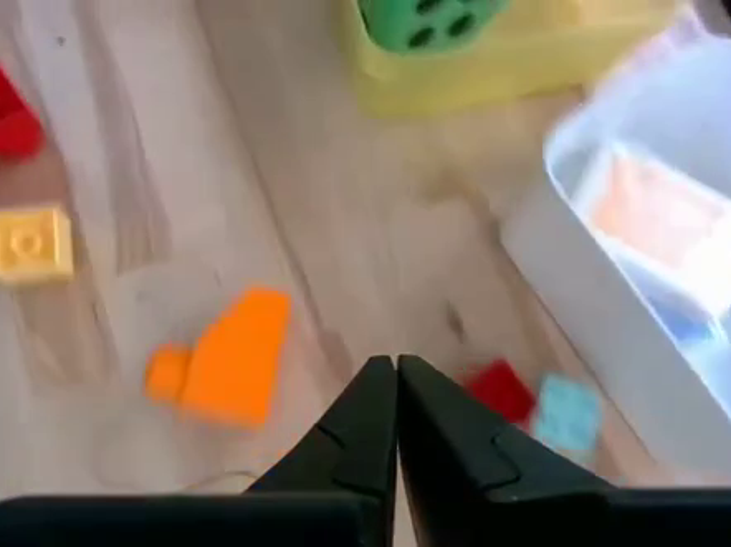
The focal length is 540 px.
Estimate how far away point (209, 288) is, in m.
0.285
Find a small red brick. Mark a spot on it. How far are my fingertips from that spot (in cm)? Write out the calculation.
Where the fingertips would meet: pixel (407, 386), depth ≈ 10.9 cm
Small red brick: pixel (501, 392), depth ≈ 26.5 cm
Forward = object depth - fingertip depth = 26.5 - 10.9 = 15.6 cm
Right of the fingertips ≈ 6.2 cm
Down from the fingertips ≈ 3.0 cm
Distance = √(forward² + right² + down²) = √(15.6² + 6.2² + 3.0²) = 17.1 cm
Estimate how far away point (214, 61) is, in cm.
32.0
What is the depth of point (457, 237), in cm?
30.8
